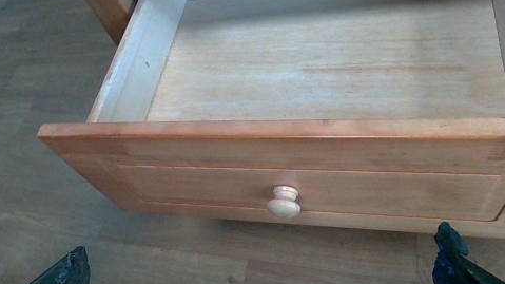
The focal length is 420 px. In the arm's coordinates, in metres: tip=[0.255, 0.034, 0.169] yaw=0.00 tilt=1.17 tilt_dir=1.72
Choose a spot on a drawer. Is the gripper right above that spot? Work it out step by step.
Drawer: pixel (303, 129)
Spot straight below the gripper: below the image
Gap right in the image ≈ 0.008 m
Gap up in the image ≈ 0.126 m
Image right, in the arm's axes = (cos(yaw), sin(yaw)) = (cos(0.00), sin(0.00)) = (1.000, 0.000)
Image up, in the arm's axes = (-sin(yaw), cos(yaw)) = (0.000, 1.000)
Move = gap right × image right + gap up × image up = 0.008 × (1.000, 0.000) + 0.126 × (0.000, 1.000) = (0.008, 0.126) m
Target = tip + move = (0.255, 0.034) + (0.008, 0.126) = (0.263, 0.160) m
Distance to move = √(0.008² + 0.126²) = 0.126 m
Lined up (within 0.02 m)? 0.126 ≥ 0.02, so no
